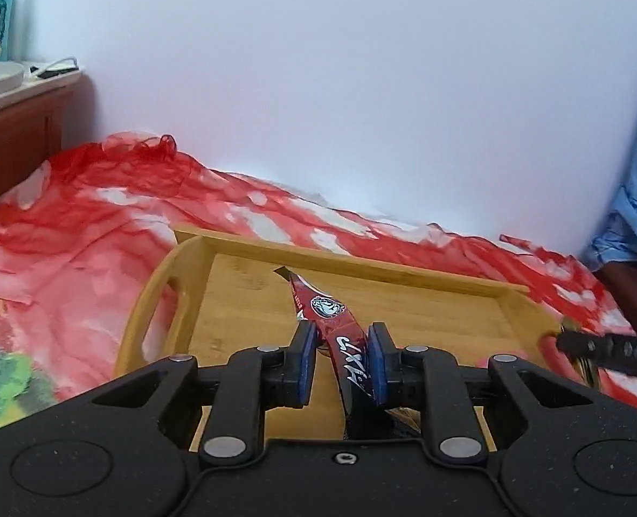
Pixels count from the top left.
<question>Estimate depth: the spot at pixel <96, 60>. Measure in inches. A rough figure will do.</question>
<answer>21 in</answer>
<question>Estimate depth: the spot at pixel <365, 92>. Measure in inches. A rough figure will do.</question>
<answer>22 in</answer>
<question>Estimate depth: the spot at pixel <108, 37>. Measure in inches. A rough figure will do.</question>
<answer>20 in</answer>
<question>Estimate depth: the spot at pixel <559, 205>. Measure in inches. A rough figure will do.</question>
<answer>25 in</answer>
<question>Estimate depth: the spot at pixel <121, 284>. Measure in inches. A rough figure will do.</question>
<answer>12 in</answer>
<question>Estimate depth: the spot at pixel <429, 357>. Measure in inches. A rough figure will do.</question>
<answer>4 in</answer>
